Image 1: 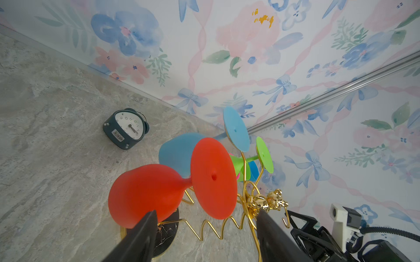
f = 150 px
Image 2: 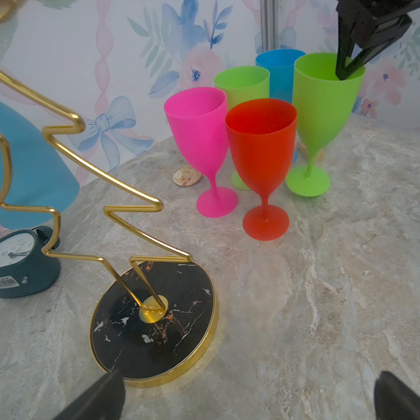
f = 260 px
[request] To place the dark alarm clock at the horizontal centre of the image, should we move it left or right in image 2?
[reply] right
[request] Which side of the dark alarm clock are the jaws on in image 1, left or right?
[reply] right
